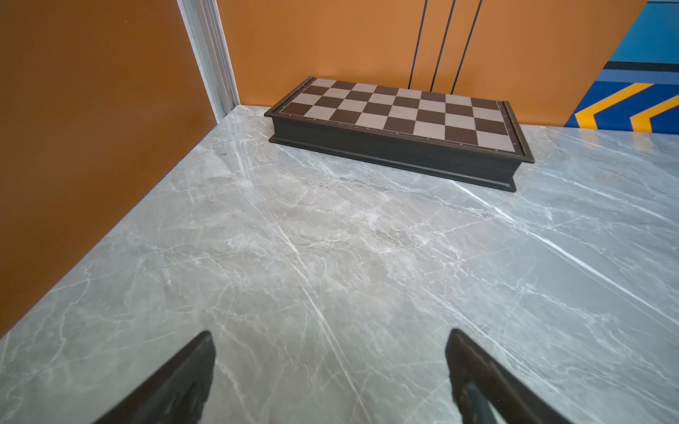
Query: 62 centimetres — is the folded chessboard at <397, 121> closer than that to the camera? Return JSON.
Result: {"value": true}
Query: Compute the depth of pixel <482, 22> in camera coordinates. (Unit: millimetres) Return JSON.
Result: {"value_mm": 345}
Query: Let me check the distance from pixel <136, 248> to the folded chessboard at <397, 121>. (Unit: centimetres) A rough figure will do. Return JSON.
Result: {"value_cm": 31}
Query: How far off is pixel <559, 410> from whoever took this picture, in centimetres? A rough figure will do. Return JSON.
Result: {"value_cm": 14}
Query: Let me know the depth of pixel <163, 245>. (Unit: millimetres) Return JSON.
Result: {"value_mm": 218}
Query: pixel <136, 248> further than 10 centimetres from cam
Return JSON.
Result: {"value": true}
